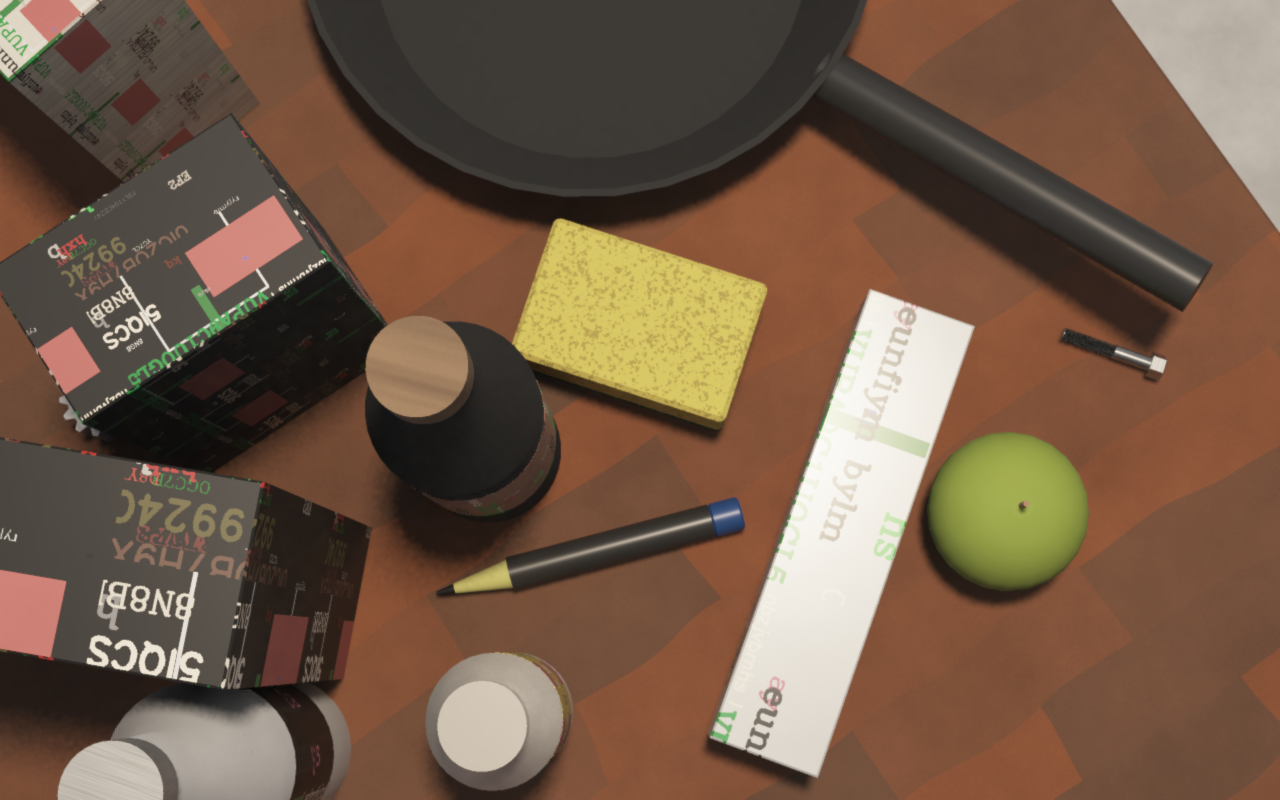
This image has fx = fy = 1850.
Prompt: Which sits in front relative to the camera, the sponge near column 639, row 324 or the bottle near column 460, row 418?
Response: The bottle

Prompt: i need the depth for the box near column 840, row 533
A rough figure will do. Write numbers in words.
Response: Seventy-two centimetres

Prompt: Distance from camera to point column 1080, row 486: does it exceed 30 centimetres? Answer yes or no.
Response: Yes

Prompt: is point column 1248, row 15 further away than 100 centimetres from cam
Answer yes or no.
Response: Yes

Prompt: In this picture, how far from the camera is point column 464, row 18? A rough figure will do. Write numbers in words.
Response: Seventy-nine centimetres

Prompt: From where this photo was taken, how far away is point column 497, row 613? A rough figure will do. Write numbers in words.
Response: Seventy-six centimetres

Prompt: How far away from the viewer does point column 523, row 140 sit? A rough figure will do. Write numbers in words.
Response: Seventy-eight centimetres

